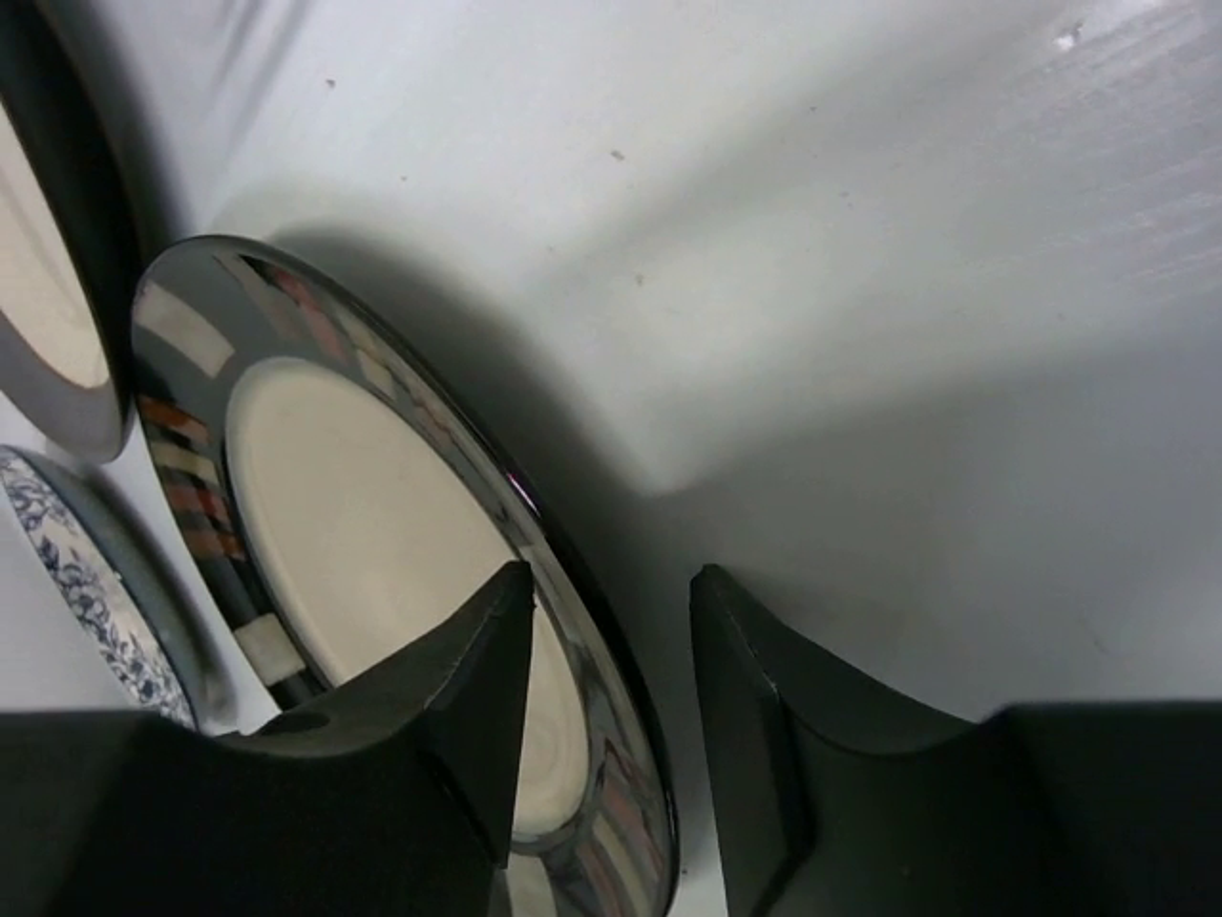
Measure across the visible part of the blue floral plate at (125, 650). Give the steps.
Physical span ≈ 17.9 cm
Edges: (18, 452), (195, 717)
Apparent span = √((195 - 18)² + (717 - 452)²) = 319 px
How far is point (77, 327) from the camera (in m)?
0.281
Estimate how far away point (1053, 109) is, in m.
0.082
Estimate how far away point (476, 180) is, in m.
0.141
